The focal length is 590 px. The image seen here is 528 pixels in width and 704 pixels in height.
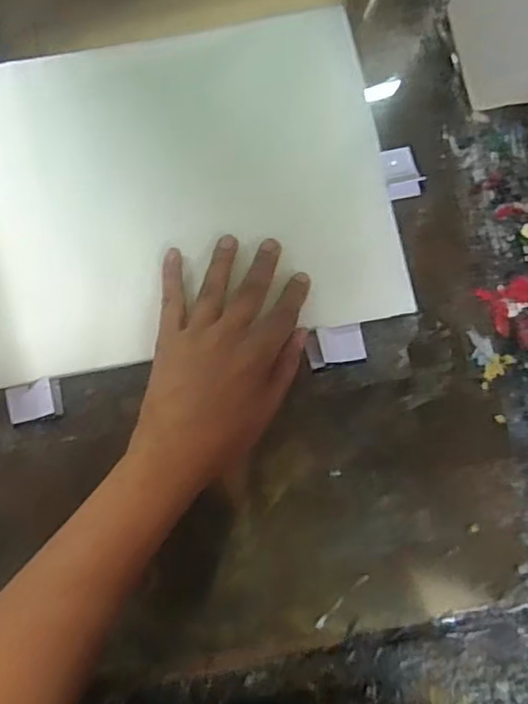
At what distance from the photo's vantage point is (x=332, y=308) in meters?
0.461

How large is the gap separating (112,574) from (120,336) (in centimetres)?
17.2

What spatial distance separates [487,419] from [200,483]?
21.6 cm

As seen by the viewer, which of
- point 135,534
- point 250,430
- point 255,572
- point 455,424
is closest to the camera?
point 135,534

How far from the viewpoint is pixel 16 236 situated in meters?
0.410

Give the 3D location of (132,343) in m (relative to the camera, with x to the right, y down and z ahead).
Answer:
(-0.100, -0.006, 0.432)

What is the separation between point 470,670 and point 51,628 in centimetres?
29.1

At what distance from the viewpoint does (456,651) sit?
0.431 m

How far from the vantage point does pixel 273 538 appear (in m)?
0.606

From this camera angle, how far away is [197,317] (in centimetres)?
41.4

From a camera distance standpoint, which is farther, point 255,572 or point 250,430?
point 255,572

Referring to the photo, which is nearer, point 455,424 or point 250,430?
point 250,430

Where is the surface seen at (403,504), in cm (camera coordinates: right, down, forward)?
(9.4, 10.9, 44.2)

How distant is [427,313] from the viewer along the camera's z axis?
480 mm

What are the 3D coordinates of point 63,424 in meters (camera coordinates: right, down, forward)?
(-0.148, 0.053, 0.412)

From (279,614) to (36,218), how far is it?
407 millimetres

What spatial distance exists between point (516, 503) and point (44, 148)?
1.417ft

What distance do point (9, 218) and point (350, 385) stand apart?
0.903ft

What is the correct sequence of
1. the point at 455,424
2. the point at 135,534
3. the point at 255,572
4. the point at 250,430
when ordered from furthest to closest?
the point at 255,572, the point at 455,424, the point at 250,430, the point at 135,534

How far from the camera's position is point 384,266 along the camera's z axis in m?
0.475

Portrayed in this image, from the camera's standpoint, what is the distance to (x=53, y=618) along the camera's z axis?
12.41 inches

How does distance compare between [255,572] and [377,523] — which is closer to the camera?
[377,523]

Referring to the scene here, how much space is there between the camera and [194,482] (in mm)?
378
